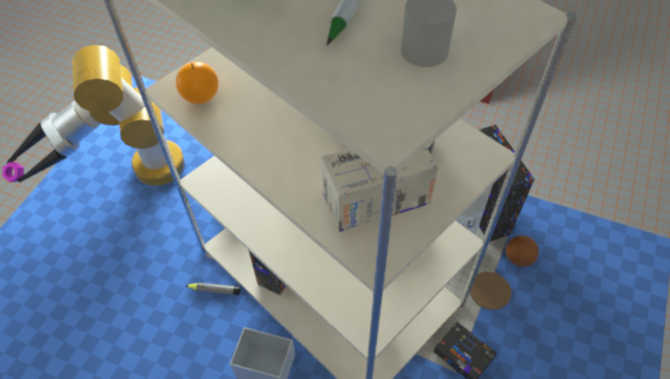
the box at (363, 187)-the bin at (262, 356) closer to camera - the box
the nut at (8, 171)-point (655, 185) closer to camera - the nut at (8, 171)
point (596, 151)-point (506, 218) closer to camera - point (506, 218)
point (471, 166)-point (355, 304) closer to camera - point (471, 166)
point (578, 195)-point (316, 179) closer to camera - point (316, 179)
